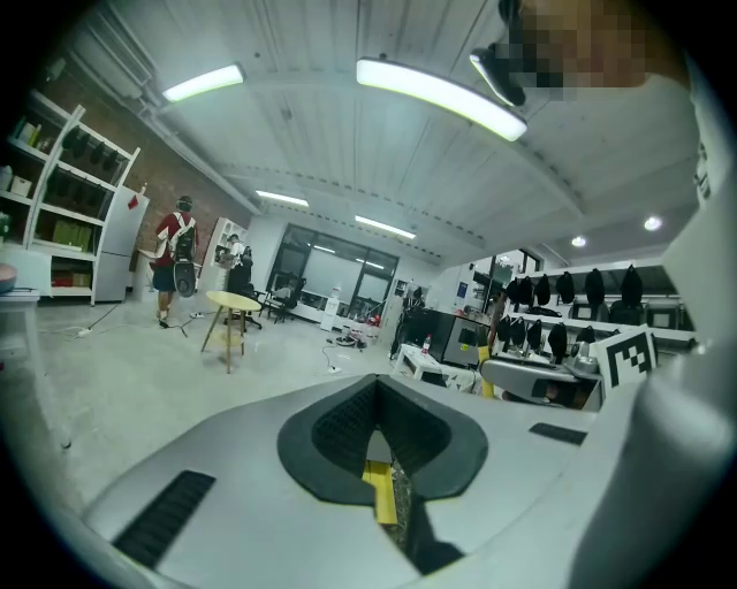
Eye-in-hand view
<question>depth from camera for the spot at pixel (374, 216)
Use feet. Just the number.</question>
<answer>11.9</answer>
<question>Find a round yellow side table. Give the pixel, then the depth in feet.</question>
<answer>(233, 301), 4.9 feet</answer>
